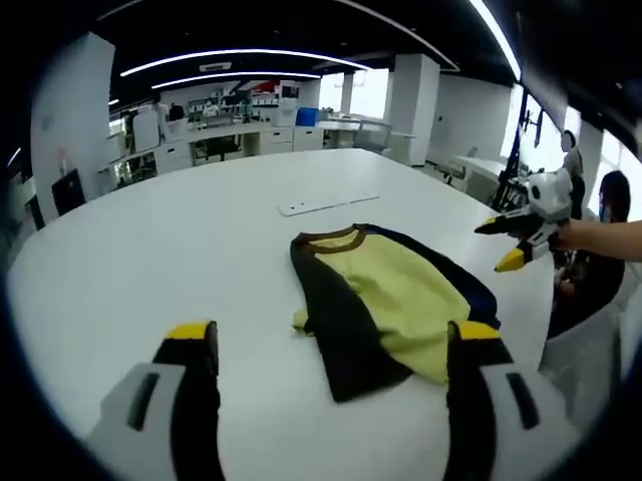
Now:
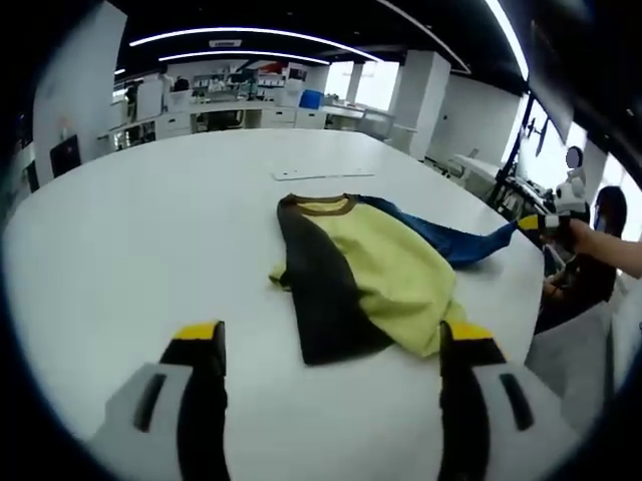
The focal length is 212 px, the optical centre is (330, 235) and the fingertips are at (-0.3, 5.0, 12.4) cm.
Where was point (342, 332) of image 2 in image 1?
[366, 370]
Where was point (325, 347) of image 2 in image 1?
[351, 384]
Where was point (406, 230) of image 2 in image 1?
[419, 261]
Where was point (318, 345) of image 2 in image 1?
[344, 383]
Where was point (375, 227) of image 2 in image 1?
[388, 261]
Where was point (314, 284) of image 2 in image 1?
[336, 330]
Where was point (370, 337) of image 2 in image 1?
[394, 373]
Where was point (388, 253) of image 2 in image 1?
[403, 287]
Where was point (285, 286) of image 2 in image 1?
[308, 332]
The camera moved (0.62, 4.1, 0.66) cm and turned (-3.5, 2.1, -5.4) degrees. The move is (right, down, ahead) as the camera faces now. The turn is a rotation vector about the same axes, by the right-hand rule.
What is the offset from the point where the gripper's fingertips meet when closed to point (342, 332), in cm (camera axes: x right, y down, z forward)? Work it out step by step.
Same point in image 1: (366, 370)
Lens distortion: too large to triangulate
Depth ≈ 18.9 cm
Right of the camera ≈ 1.2 cm
Down from the camera ≈ 9.3 cm
From the fingertips = (right, down, depth) − fingertips = (1.2, 9.3, 18.9) − (-0.3, 5.0, 12.4) = (1.5, 4.3, 6.5) cm
Would the fingertips close on that exact spot? no
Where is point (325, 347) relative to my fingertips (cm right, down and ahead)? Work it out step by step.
Same point in image 1: (351, 384)
Lens distortion: too large to triangulate
Depth ≈ 18.1 cm
Right of the camera ≈ -0.5 cm
Down from the camera ≈ 10.6 cm
From the fingertips = (right, down, depth) − fingertips = (-0.5, 10.6, 18.1) − (-0.3, 5.0, 12.4) = (-0.2, 5.6, 5.7) cm
Would the fingertips close on that exact spot? no
